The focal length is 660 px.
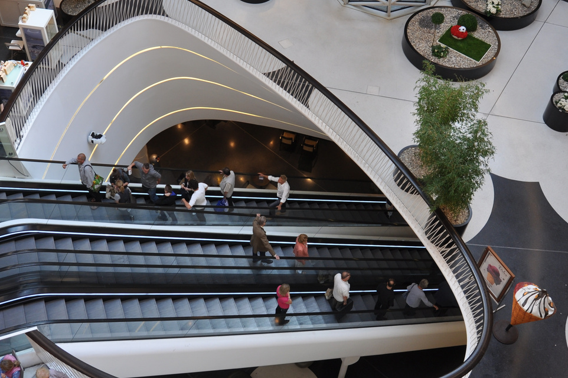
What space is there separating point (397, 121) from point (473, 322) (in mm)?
4669

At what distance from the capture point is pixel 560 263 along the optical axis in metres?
12.1

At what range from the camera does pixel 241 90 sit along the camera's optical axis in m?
16.7

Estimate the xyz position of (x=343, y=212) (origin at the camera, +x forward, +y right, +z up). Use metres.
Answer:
(15.22, 1.37, -0.53)

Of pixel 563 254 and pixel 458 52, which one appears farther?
pixel 458 52

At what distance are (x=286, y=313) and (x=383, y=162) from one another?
11.3ft

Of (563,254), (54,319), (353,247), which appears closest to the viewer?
(54,319)

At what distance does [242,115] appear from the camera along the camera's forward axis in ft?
59.9

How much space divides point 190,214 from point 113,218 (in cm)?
143

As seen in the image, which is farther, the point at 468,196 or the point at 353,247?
the point at 353,247

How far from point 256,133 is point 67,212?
948 cm

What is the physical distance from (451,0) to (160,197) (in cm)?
883

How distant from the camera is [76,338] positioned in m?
10.1

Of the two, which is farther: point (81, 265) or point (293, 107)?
point (293, 107)

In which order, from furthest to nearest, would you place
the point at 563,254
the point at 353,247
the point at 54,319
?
the point at 353,247, the point at 563,254, the point at 54,319

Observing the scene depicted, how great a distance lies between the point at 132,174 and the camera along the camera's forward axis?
41.8 ft

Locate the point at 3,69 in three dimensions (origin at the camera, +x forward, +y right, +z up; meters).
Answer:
(13.12, -5.74, 2.44)

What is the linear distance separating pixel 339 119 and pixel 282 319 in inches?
168

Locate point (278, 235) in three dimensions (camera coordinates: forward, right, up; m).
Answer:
(13.39, -0.11, -0.93)

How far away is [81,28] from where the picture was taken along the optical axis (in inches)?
531

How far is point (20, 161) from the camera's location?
37.0 ft

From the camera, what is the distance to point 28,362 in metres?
9.73

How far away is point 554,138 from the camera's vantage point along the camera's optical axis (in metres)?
13.9
